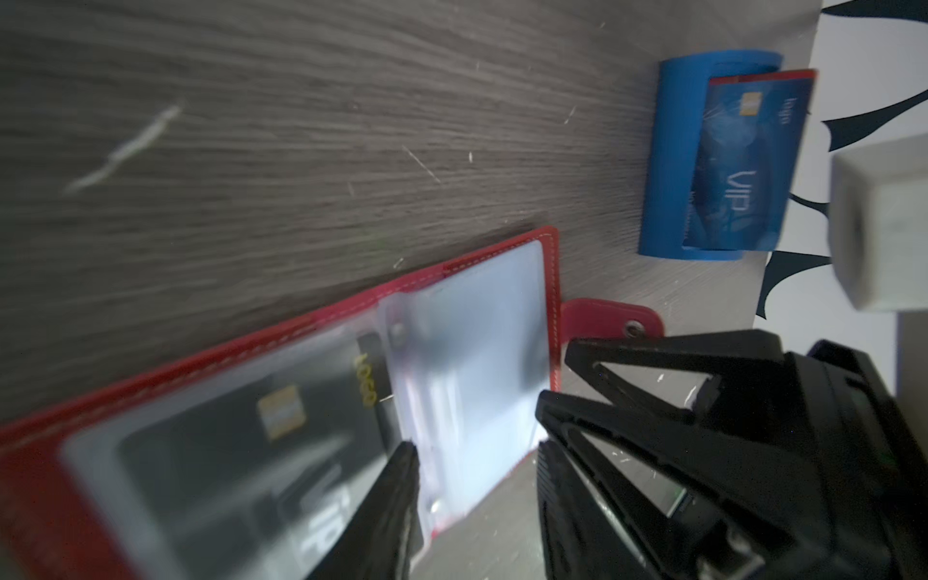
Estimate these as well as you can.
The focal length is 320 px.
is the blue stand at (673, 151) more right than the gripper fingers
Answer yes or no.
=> yes
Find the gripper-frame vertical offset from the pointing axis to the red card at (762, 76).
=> 10.2 cm up
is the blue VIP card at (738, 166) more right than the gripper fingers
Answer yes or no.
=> yes
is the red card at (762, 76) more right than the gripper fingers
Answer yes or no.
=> yes
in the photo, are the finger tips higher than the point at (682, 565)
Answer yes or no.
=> yes
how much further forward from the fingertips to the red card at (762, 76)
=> 13.2 cm
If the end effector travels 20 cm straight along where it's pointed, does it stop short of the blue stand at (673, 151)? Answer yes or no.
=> no
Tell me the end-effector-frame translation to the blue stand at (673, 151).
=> 11.6 cm right, 6.7 cm up, 13.2 cm forward
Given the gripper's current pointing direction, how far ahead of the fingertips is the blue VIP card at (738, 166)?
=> 12.3 cm
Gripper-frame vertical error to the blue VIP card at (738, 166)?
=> 6.1 cm up
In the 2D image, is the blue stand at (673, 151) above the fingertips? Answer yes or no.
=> yes
